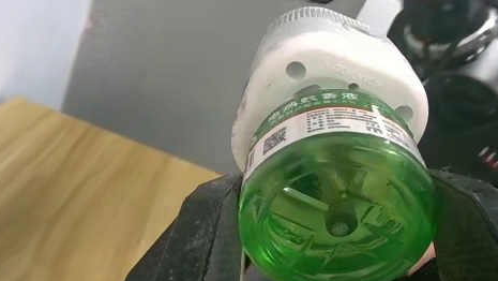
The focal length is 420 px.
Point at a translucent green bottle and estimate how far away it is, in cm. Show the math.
Pixel: (337, 203)
Endpoints: (242, 191), (434, 191)
Size in pixels = 434 - 242 = 192 px
Actual size ≈ 3.9 cm
Distance = focal length * actual size / size in pixels = 420 * 3.9 / 192 = 8.5 cm
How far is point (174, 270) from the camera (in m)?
0.06
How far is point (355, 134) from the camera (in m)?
0.08
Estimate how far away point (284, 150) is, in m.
0.08
